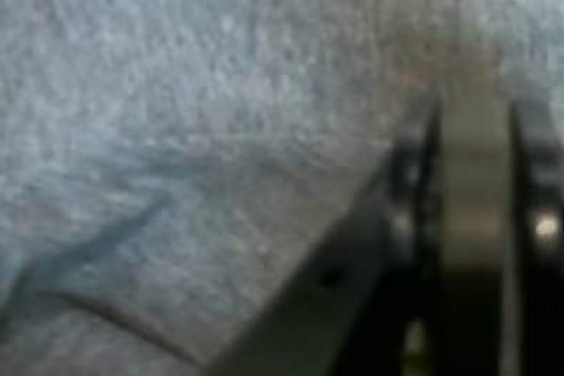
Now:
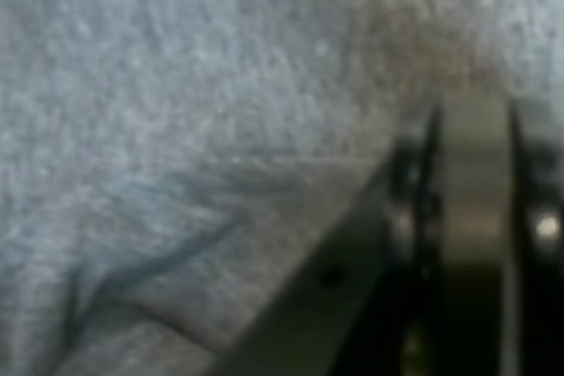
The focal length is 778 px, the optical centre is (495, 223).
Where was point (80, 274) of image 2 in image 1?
out of view
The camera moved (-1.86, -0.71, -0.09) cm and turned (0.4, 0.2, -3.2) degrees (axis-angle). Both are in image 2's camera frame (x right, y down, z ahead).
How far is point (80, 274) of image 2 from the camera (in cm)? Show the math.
Match in image 1: out of view, so can't triangulate
Depth ~ 17.0 cm
